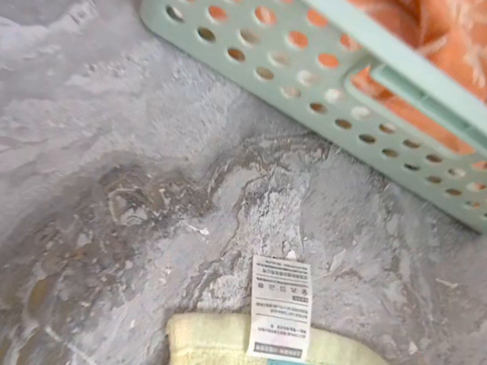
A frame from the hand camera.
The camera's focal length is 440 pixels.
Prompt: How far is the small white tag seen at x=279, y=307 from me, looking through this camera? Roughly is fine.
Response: 21 centimeters.

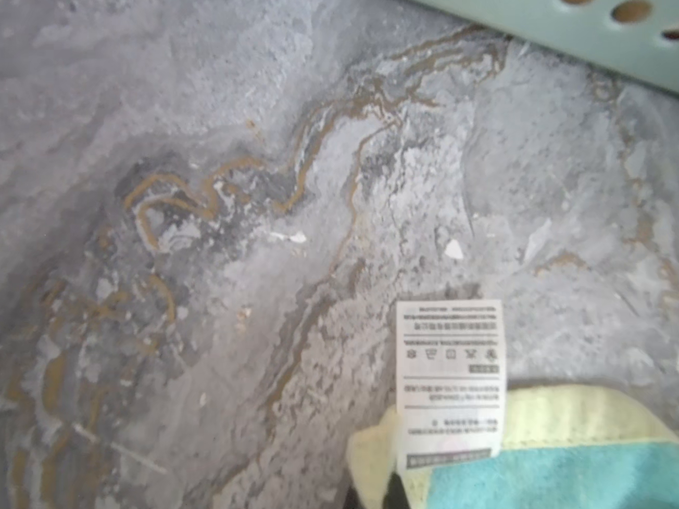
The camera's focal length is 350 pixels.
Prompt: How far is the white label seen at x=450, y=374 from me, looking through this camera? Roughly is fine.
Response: 10 centimeters.

